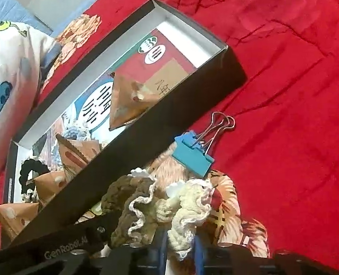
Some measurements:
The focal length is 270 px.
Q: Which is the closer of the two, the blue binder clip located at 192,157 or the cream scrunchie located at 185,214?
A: the cream scrunchie
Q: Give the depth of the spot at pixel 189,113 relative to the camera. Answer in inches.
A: 8.3in
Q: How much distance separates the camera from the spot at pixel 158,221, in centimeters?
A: 13.9cm
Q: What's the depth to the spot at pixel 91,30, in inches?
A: 22.1in
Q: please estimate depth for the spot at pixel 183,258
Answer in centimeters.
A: 11.9cm
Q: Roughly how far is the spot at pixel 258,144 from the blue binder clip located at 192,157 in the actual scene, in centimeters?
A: 4.6cm
